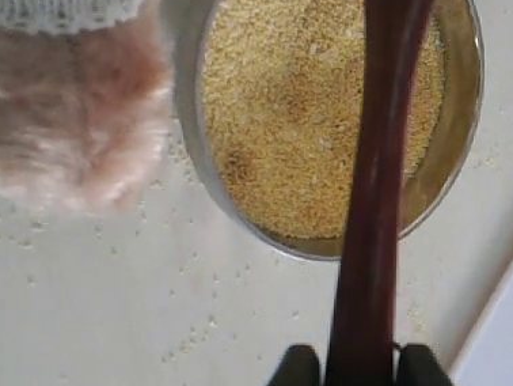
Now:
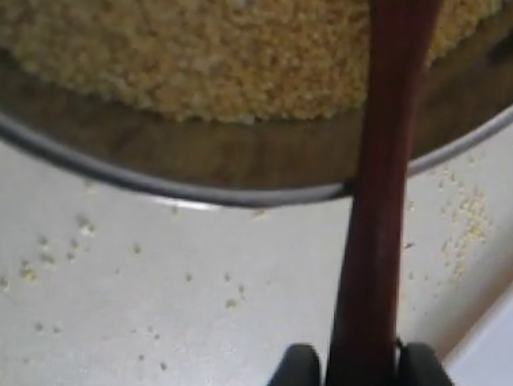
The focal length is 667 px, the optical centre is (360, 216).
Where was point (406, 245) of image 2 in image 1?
hidden
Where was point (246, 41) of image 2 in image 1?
[303, 206]
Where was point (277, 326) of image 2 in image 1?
out of view
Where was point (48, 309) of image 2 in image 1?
[189, 373]
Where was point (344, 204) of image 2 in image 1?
hidden
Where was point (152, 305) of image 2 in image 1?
[239, 374]
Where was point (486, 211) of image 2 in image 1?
[422, 317]
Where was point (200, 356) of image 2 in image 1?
out of view
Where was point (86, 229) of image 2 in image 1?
[211, 323]
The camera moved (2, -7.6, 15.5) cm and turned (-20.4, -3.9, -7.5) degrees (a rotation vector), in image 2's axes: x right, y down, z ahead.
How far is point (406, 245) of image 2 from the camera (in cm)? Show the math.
In image 1: hidden, so can't triangulate
Depth by eye ≈ 23.5 cm
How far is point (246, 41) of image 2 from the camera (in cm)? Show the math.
In image 1: (303, 206)
Lens distortion: small
Without the rotation = (303, 206) rotated by (20.4, 3.9, 7.5) degrees = (365, -47)
Disparity in x = 365 − 246 = 119 px
Pixels from centre = 365 − 360 = 5 px
Depth = (focal length × move right − pixels from centre × move ahead) ÷ disparity = (667 × 2 − 5 × 15.5) ÷ 119 = (1334 − 77.5) ÷ 119 = 1256.5 ÷ 119 = 10.6 cm
